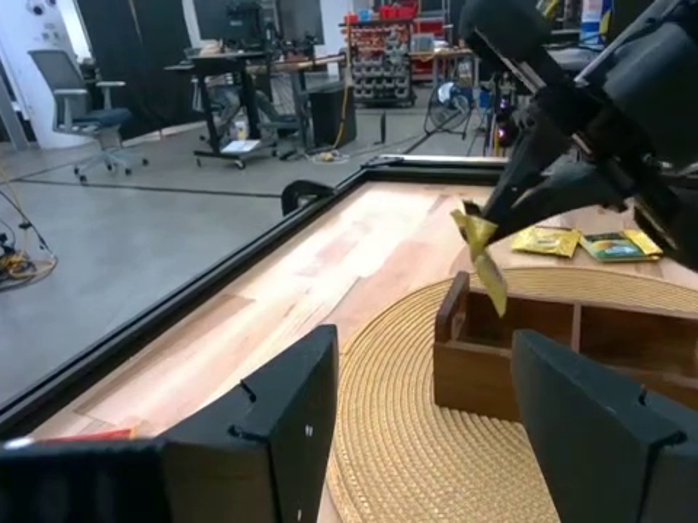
camera to the point at (205, 244) distance pls
Roughly is fine.
Answer:
roughly 2.8 m
distance camera the point at (85, 387)
Roughly is fine.
Answer:
roughly 0.4 m
Depth estimate for the point at (304, 22), please. Roughly is fine.
Answer:
roughly 4.2 m
Please give distance of the point at (275, 488) from the point at (53, 50). Roughly is fine.
Answer:
roughly 5.1 m
Estimate the distance from the camera to the point at (57, 302). Roughly is fine.
Answer:
roughly 2.4 m
Is the point at (275, 488) farther from the camera than the point at (53, 50), or is it the other way around?
Answer:
the point at (53, 50)
